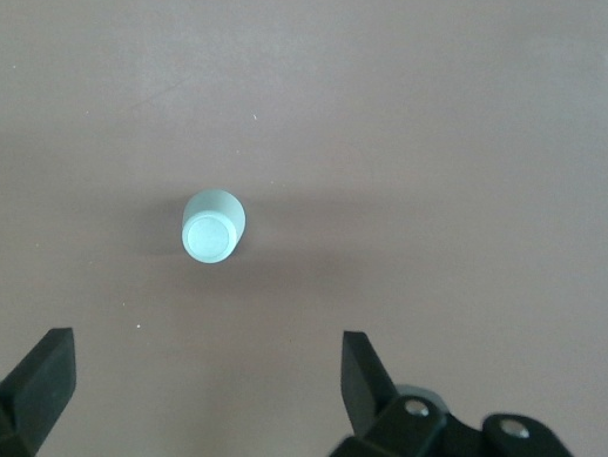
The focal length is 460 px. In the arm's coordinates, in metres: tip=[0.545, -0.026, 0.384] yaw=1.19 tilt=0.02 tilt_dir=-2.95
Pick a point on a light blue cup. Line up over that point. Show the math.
Light blue cup: pixel (213, 213)
Where the gripper would land: (234, 193)
Gap right in the picture ≈ -0.021 m
Gap up in the picture ≈ -0.009 m
Picture right, in the arm's axes = (cos(yaw), sin(yaw)) = (cos(1.19), sin(1.19)) = (0.372, 0.928)
Picture up, in the arm's axes = (-sin(yaw), cos(yaw)) = (-0.928, 0.372)
Move = gap right × picture right + gap up × picture up = -0.021 × (0.372, 0.928) + (-0.009) × (-0.928, 0.372) = (0.001, -0.023) m
New position = tip + move = (0.545, -0.026) + (0.001, -0.023) = (0.546, -0.049) m
Distance to move = √(0.001² + (-0.023)²) = 0.023 m
Already lined up (within 0.02 m)? 0.023 ≥ 0.02, so no
